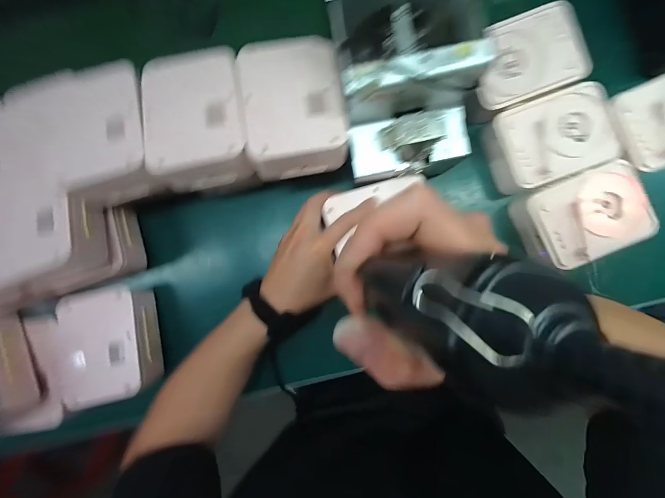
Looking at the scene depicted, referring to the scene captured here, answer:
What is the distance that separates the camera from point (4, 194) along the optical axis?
1.064ft

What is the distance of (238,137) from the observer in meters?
0.27

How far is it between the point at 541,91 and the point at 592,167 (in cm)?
10.9

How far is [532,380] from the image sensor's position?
0.29m

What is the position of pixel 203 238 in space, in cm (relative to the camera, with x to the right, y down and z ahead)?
(-20.6, -1.7, 45.1)

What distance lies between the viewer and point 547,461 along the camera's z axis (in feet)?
0.84

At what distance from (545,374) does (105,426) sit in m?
0.54

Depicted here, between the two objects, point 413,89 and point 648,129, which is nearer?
point 413,89

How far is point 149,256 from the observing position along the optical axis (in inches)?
15.07

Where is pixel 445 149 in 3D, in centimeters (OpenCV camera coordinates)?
(12.1, -10.6, 30.0)

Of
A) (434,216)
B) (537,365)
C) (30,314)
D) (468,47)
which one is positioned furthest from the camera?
(30,314)

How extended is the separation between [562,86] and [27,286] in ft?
2.15

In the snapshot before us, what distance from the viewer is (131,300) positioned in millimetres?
344

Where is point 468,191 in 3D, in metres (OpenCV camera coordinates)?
(0.184, -0.078, 0.381)

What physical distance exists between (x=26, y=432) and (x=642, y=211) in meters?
0.74

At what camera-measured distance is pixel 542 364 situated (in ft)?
0.93

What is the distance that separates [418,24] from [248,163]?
0.760 feet

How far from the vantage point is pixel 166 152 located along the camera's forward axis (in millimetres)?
277

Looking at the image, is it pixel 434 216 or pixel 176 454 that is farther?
pixel 176 454

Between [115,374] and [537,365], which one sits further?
[115,374]

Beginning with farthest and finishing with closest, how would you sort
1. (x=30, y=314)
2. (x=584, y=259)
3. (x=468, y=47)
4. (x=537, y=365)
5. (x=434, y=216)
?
(x=30, y=314), (x=584, y=259), (x=537, y=365), (x=468, y=47), (x=434, y=216)

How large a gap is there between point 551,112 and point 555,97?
17 millimetres

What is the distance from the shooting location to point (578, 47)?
32.7 cm
